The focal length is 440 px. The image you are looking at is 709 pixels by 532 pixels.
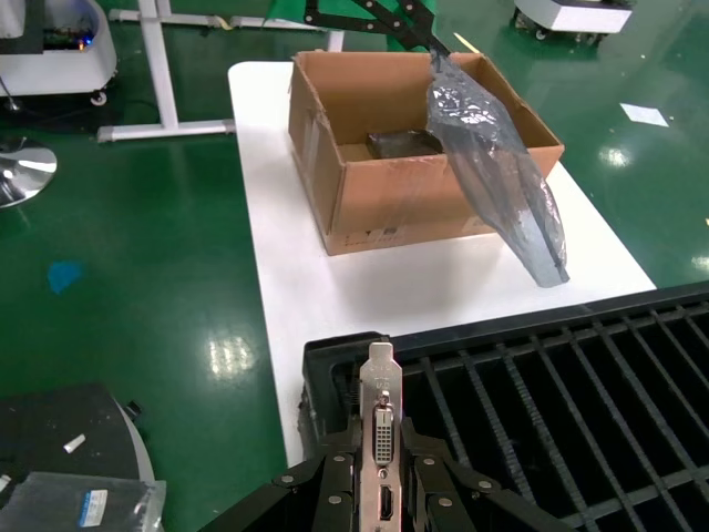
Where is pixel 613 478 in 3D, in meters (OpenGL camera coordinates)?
(0.210, -0.172, -0.352)

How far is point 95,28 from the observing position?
180.1 centimetres

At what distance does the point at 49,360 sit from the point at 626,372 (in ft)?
4.387

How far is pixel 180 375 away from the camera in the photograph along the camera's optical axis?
1.199 meters

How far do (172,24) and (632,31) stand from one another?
3279 millimetres

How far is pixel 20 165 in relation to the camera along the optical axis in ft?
5.132

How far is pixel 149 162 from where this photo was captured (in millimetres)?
1677

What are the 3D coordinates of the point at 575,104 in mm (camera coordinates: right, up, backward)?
(1239, 931, -2440)

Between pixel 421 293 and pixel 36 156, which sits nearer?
pixel 421 293

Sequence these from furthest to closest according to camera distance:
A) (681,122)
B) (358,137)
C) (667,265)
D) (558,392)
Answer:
(681,122) > (667,265) > (358,137) > (558,392)

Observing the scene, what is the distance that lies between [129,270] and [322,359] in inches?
48.53

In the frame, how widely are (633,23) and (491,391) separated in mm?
4136

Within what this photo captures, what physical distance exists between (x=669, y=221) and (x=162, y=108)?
221.1 cm

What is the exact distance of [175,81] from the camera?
6.733ft

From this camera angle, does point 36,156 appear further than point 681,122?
No

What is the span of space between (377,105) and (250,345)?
0.832 m

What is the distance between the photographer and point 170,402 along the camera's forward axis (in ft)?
3.773

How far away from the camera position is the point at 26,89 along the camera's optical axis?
5.656 ft

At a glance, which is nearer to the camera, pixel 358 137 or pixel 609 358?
pixel 609 358

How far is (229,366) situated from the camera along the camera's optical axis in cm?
123.8

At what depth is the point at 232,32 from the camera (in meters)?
2.400

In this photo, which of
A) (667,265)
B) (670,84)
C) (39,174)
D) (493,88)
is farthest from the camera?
(670,84)

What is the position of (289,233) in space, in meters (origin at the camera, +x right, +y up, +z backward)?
(-0.096, 0.051, -0.626)
